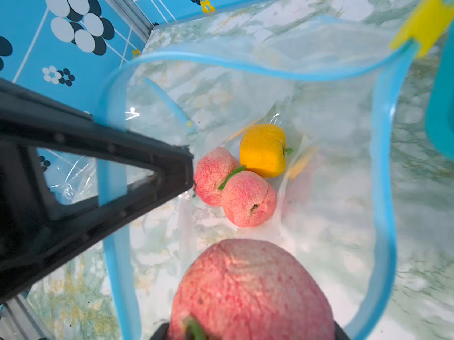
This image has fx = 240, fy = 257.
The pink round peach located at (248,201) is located 18.9 cm from the end effector's fingertips.
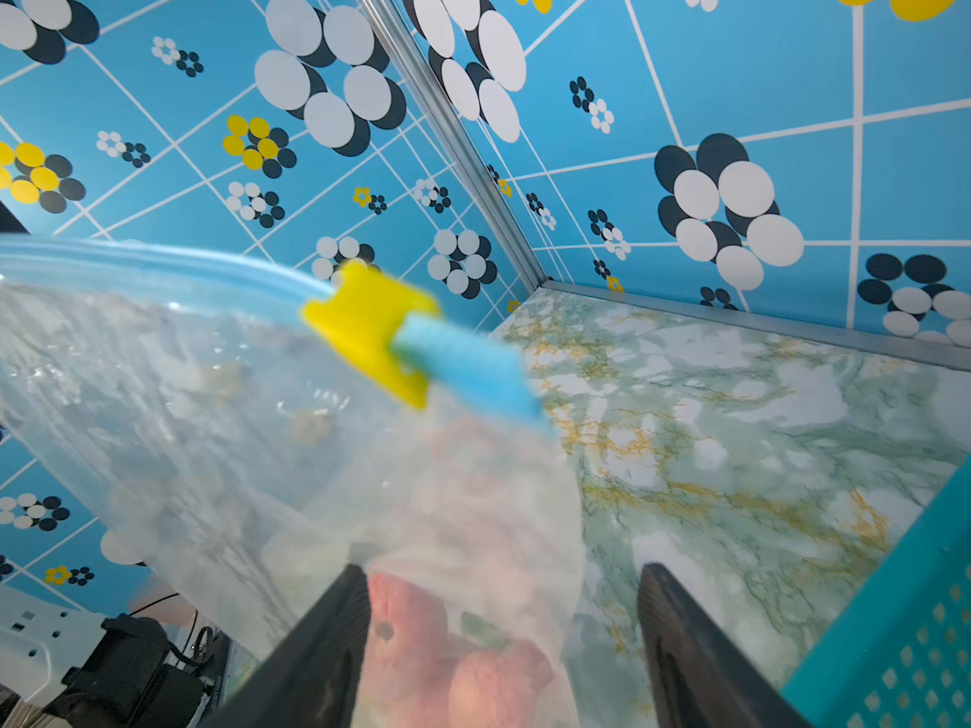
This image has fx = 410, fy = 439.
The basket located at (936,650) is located 19.0 cm from the end effector's fingertips.
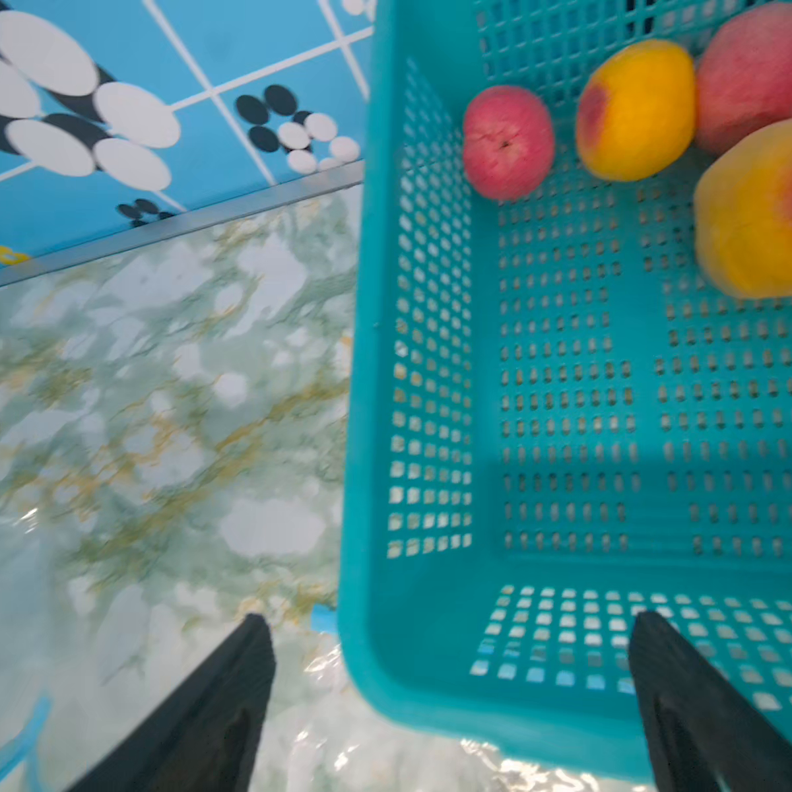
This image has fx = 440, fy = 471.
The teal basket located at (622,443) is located 18.8 cm from the end effector's fingertips.
